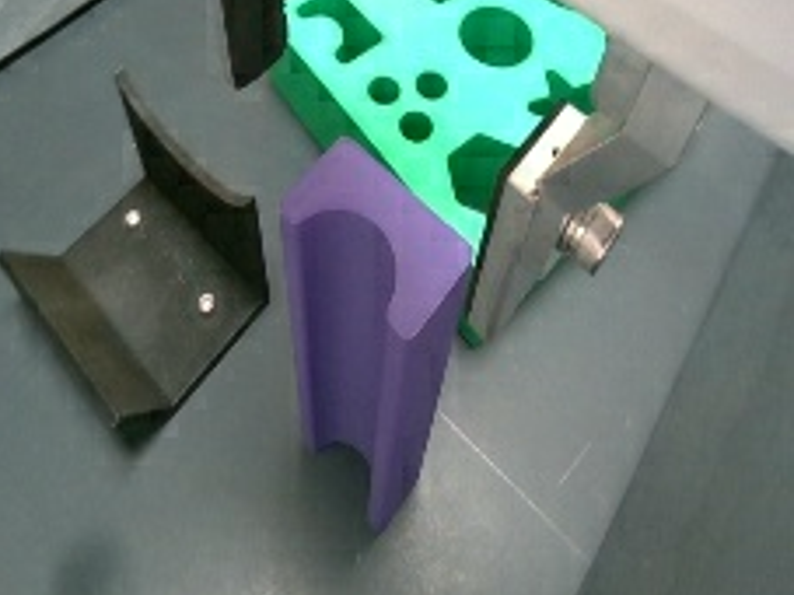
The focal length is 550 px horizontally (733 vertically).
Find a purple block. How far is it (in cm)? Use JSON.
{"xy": [376, 281], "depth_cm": 19.7}
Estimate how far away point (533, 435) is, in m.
0.305
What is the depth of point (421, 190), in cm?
31.9
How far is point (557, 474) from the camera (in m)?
0.295
